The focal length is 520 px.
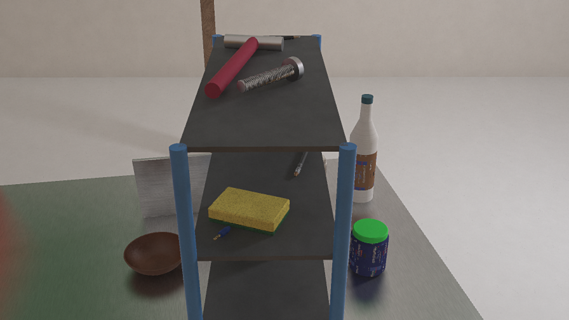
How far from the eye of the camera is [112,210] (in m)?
1.42

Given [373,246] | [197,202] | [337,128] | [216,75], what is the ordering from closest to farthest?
[337,128], [216,75], [373,246], [197,202]

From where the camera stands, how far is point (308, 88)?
810 mm

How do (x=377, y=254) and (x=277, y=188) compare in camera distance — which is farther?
(x=377, y=254)

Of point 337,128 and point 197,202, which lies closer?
point 337,128

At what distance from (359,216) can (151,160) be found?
0.56 m

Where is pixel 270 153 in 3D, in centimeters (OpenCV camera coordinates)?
(-2.5, -1.2, 97.8)

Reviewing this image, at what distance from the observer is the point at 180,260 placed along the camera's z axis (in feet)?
3.83

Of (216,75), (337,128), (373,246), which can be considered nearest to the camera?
(337,128)

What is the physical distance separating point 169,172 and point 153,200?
102 mm

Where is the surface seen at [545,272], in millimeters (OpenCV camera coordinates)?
(1193, 515, 2396)

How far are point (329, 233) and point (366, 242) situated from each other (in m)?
0.41

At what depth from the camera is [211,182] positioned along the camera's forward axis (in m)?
0.88

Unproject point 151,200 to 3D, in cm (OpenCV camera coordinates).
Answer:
(-34.2, 10.5, 134.9)

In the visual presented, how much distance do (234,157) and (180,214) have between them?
12.28 inches

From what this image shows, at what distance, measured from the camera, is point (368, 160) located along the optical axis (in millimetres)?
1394

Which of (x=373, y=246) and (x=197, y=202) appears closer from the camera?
(x=373, y=246)

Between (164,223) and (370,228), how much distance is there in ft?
1.78

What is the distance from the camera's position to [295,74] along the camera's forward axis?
2.704ft

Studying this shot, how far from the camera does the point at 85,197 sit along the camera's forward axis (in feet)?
4.84

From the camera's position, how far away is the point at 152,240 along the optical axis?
1256 mm

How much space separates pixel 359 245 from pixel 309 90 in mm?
469

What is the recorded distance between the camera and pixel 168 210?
1380 millimetres
